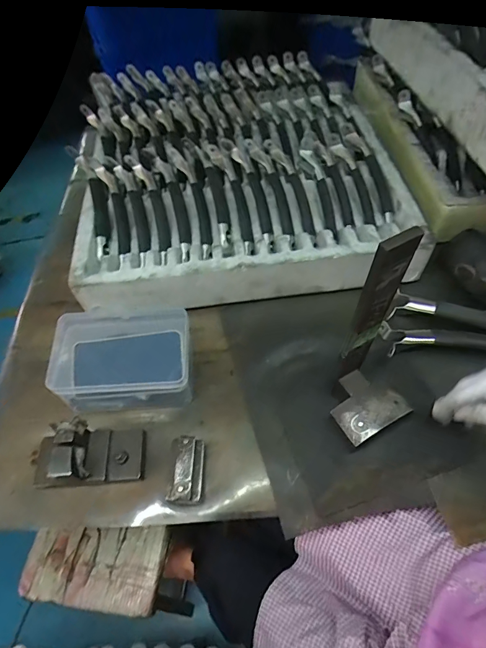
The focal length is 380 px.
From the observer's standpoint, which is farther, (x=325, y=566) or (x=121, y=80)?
(x=121, y=80)

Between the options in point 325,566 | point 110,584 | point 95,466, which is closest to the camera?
point 95,466

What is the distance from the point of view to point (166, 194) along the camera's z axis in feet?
2.086

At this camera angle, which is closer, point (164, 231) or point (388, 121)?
point (164, 231)

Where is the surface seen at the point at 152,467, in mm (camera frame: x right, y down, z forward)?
(-119, 189, 500)

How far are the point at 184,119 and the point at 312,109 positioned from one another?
252mm

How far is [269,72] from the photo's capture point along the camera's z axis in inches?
32.39

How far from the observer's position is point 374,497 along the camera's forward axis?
46.2cm

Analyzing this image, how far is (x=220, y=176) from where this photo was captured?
655 millimetres

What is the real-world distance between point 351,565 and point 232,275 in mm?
417

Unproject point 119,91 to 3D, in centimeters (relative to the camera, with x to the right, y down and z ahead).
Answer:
(-27.2, -51.1, 83.7)

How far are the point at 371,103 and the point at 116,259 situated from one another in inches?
25.22

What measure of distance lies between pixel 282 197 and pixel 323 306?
19.7 cm

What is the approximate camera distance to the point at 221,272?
1.794ft

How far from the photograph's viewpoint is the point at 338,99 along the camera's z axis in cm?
74.0

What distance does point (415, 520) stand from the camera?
477 mm

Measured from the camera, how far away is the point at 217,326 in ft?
2.000

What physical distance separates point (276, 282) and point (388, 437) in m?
0.270

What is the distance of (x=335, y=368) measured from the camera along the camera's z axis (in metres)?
0.525

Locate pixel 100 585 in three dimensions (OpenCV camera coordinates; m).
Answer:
(-0.282, 0.518, 0.754)

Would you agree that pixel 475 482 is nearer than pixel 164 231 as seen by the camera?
Yes

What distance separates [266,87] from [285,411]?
2.208 ft

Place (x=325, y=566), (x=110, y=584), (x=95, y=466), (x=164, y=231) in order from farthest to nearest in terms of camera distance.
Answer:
(x=110, y=584) → (x=164, y=231) → (x=325, y=566) → (x=95, y=466)
